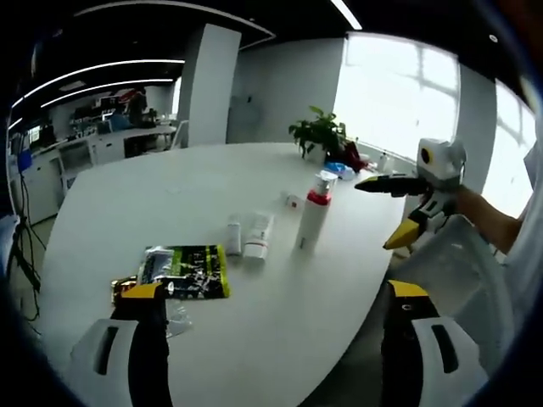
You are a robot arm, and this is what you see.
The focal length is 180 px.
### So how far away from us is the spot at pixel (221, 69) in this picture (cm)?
About 223.6 centimeters.

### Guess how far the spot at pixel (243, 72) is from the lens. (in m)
About 2.979 meters.

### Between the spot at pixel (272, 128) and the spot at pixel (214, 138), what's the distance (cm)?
About 103.1 centimeters.

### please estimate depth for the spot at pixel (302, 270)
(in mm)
About 311 millimeters.

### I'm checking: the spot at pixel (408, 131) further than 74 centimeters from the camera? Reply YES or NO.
YES.

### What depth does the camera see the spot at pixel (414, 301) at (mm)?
About 64 millimeters.

